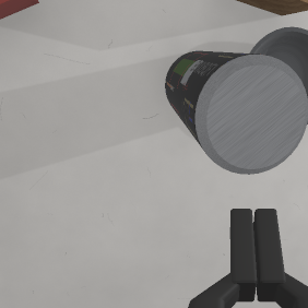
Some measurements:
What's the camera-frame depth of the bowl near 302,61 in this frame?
10.1 in.
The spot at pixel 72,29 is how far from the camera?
9.8 in.
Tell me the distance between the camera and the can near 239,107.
5.3 in.
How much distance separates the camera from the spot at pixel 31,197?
11.1 in.
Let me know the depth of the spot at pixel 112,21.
9.8 in.
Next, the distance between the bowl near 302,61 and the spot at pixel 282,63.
5.8 in.
